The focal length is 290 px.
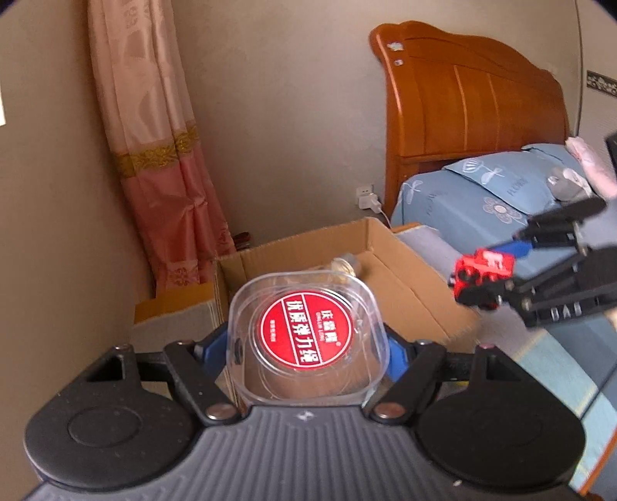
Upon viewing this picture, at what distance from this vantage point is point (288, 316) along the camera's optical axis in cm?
13.5

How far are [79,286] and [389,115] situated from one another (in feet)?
3.427

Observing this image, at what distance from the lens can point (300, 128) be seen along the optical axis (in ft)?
3.169

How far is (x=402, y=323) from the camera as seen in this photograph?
0.335 meters

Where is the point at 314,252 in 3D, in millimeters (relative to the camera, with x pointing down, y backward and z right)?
(-10, -431, 15)

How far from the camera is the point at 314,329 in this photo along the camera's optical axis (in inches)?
5.17

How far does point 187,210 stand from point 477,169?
0.975 meters

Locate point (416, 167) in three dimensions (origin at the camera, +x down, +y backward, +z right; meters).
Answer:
(-0.348, -0.989, 0.422)

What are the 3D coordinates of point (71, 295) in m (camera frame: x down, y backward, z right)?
(0.051, -0.302, -0.327)

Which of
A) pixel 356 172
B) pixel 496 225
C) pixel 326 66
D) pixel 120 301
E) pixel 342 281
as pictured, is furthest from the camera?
pixel 356 172

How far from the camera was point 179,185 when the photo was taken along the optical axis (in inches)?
24.08

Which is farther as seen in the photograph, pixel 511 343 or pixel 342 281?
pixel 511 343

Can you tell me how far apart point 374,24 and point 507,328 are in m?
1.096

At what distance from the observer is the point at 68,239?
32.5 cm

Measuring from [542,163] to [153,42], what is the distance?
147.2 cm

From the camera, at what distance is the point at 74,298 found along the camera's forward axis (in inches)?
12.15

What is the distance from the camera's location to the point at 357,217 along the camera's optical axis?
1.268 m

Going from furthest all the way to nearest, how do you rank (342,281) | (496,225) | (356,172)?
(356,172)
(496,225)
(342,281)

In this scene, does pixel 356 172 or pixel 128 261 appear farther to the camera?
pixel 356 172

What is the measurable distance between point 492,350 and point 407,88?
1036mm

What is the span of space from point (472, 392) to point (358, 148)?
3.747 ft

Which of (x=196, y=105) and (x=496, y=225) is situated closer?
(x=496, y=225)

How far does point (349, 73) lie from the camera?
2.925 ft
